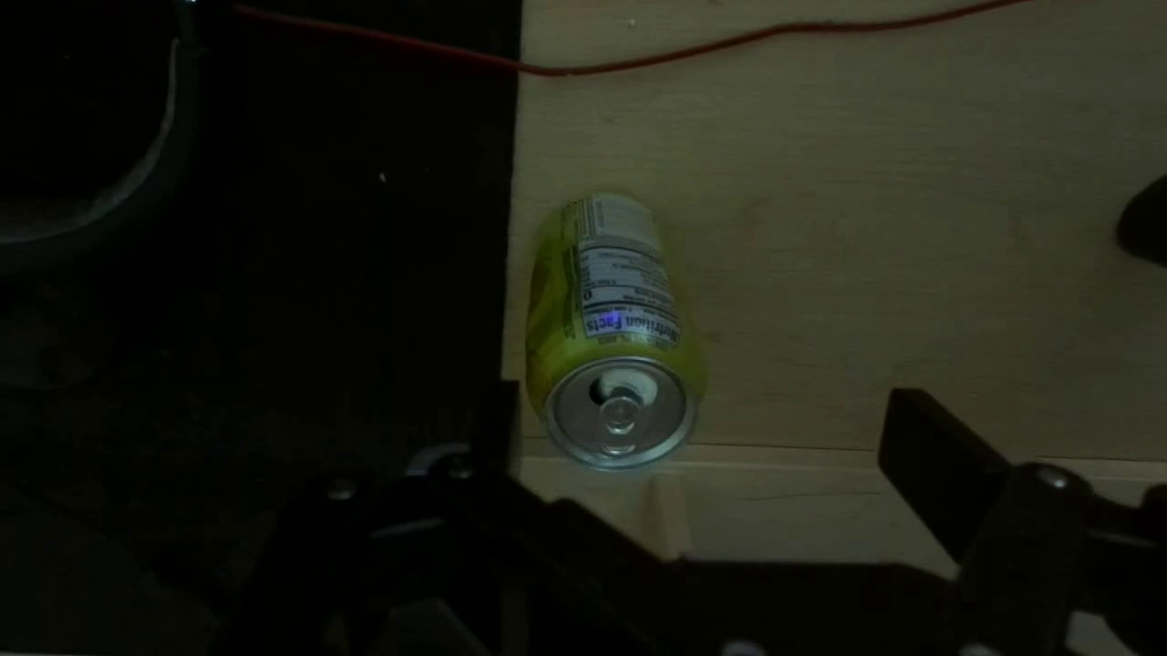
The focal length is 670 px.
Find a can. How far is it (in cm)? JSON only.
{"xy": [614, 349], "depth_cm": 22.2}
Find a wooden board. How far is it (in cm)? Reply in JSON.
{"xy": [885, 176], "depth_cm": 30.8}
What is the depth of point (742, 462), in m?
0.402
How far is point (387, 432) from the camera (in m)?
0.394
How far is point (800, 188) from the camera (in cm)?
31.2
